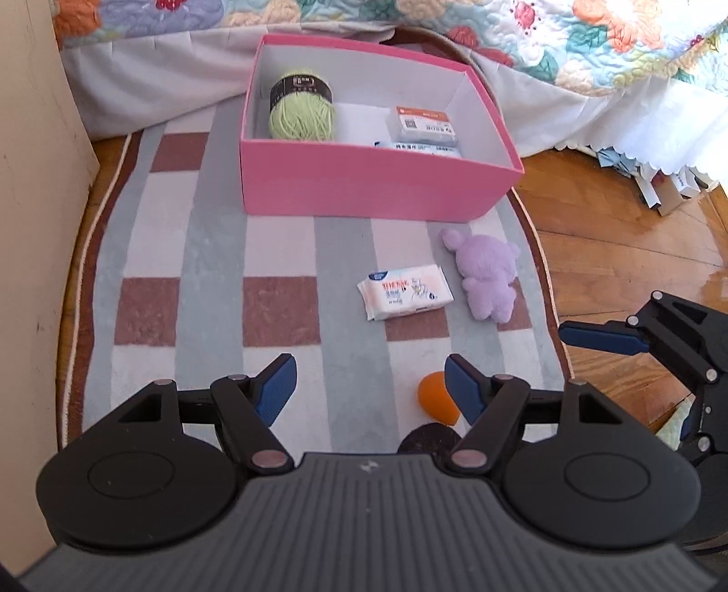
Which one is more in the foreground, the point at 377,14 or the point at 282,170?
The point at 282,170.
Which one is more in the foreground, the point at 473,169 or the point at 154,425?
The point at 154,425.
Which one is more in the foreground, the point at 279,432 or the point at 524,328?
The point at 279,432.
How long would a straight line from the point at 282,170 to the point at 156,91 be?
23.8 centimeters.
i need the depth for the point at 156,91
31.6 centimeters.
